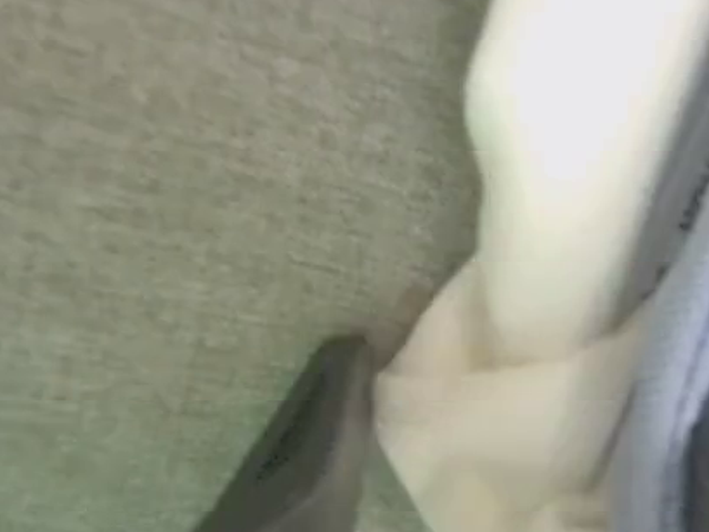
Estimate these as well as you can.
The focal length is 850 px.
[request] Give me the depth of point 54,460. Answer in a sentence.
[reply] I'd estimate 0.107 m.
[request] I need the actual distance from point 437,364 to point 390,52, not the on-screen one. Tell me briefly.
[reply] Roughly 0.037 m in a straight line.
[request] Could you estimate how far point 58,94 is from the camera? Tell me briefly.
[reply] Depth: 0.094 m.
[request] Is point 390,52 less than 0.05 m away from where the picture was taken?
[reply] nope
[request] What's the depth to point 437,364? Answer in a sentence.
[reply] Point 437,364 sits about 0.103 m away.
